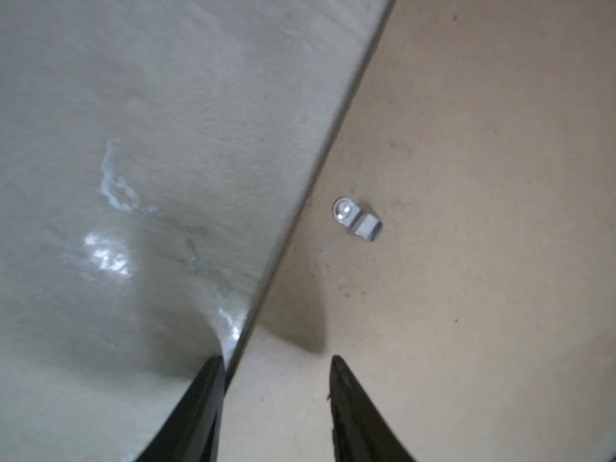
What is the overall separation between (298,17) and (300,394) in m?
0.127

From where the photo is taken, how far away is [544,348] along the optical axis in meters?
0.161

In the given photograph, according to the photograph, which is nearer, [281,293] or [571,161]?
[281,293]

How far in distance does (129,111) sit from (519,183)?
144mm

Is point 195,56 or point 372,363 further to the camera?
point 372,363

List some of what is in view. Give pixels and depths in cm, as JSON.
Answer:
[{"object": "board", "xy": [481, 160], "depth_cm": 10.7}]

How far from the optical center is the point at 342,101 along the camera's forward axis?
0.269 ft

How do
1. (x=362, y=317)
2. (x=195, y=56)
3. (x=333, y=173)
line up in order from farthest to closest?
1. (x=362, y=317)
2. (x=333, y=173)
3. (x=195, y=56)

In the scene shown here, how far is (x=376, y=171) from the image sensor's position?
0.308 feet

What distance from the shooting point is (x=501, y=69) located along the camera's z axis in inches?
3.90

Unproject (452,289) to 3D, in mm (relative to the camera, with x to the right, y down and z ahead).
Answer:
(63, 24, 123)

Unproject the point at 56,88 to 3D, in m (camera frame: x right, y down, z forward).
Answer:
(-0.061, -0.032, 0.054)

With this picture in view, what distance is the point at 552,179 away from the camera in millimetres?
123

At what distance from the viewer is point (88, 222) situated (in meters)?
0.065

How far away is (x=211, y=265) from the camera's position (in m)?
0.082

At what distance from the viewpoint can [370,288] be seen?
0.108m

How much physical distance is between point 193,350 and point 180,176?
0.189 feet

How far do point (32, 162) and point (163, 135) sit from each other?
33 mm
